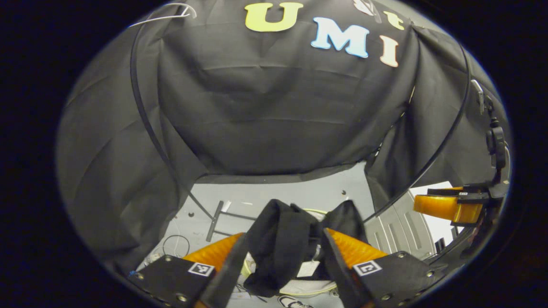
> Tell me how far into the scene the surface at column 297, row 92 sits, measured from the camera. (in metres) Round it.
I'd say 0.35 m.
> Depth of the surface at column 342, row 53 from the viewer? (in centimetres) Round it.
Approximately 25 cm.
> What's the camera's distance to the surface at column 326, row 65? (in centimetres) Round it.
Its depth is about 28 cm.
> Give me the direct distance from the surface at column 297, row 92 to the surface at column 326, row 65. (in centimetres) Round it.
Around 11 cm.
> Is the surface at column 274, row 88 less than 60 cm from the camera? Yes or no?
yes
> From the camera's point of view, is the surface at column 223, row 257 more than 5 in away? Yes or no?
no
